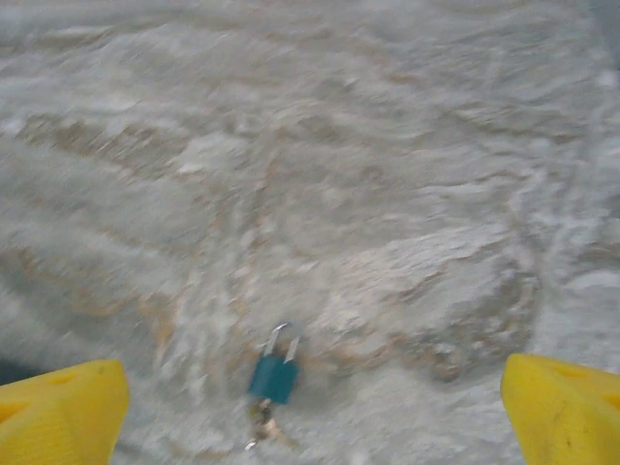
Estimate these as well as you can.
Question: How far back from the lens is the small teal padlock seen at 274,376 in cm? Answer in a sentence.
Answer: It's 22.8 centimetres away.

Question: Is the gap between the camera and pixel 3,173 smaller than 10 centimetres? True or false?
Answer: false

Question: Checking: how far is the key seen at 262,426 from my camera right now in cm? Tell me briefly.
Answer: About 22.6 centimetres from the camera.

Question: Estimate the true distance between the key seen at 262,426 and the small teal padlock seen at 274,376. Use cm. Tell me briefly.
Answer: Close to 3.1 centimetres.

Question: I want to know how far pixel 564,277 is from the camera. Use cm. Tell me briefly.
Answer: 26.4 centimetres from the camera.

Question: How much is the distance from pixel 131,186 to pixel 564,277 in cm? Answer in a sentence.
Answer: The distance is about 31.2 centimetres.

